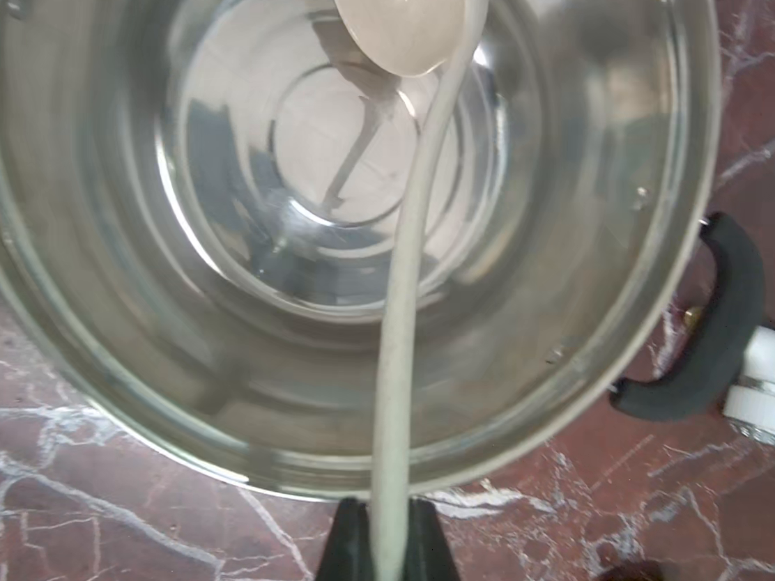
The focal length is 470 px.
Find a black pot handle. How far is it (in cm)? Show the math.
Position in the image: (672, 398)
Endpoints: (653, 419), (752, 243)
Apparent span = √((752 − 653)² + (419 − 243)²) = 202 px
Real span ≈ 7.8 cm
Depth = focal length × real span / apparent span = 470 × 7.8 / 202 = 18.1 cm
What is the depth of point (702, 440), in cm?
34.8
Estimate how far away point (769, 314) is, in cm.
35.0
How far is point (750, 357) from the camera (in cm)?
32.9
